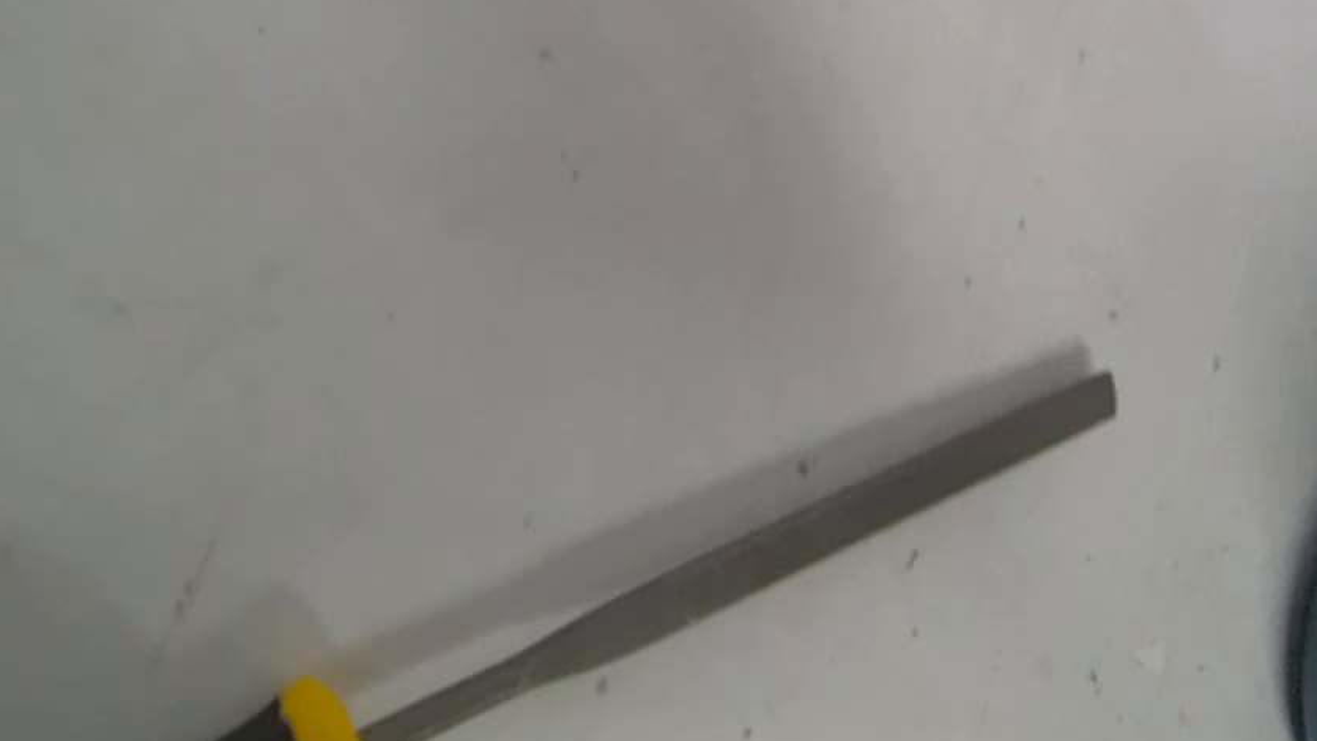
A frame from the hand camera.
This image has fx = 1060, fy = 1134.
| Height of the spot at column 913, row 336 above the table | 0.0 centimeters |
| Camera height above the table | 11.0 centimeters |
